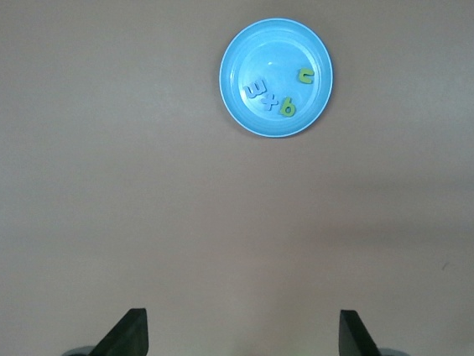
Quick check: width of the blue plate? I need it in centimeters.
Looks like 20 cm.

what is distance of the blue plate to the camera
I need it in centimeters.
It's about 59 cm away.

